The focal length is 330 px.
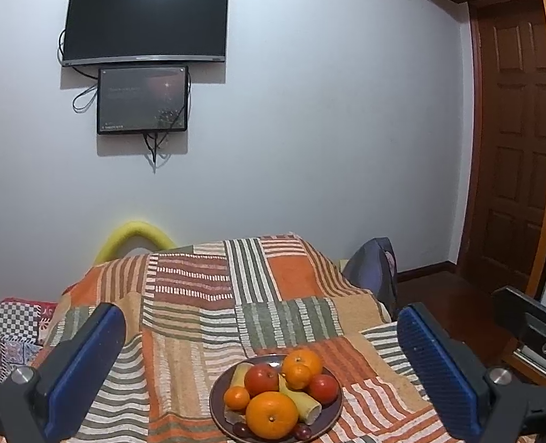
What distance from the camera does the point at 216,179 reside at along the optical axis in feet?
4.891

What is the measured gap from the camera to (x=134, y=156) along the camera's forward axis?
52.46 inches

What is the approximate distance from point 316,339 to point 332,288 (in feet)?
0.660

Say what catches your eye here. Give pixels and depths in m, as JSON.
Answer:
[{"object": "big orange", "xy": [272, 413], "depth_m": 0.356}, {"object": "TV", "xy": [146, 18], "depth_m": 1.121}, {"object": "pale yellow-green stalk", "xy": [304, 401], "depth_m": 0.398}, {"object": "wooden door", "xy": [514, 144], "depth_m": 1.602}, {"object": "dark round plate", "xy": [330, 420], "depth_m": 0.380}]

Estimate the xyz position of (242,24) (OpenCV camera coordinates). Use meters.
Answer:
(-0.138, -0.920, 1.333)

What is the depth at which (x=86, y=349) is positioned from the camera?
0.081m

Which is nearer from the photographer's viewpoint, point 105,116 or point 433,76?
point 105,116

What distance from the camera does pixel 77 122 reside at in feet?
3.940

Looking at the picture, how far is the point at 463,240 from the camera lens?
6.811 ft

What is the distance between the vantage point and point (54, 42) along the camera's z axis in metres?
1.056

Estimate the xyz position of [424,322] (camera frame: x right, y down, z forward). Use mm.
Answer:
(51, 34, 98)

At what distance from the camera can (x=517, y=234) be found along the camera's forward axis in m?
1.641

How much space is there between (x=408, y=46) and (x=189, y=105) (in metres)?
1.345

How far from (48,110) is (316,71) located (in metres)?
1.285

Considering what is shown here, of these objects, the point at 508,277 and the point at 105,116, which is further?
the point at 508,277

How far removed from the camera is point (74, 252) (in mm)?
1335

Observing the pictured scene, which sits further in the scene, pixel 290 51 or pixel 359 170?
pixel 359 170

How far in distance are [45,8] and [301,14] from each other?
1.255 metres
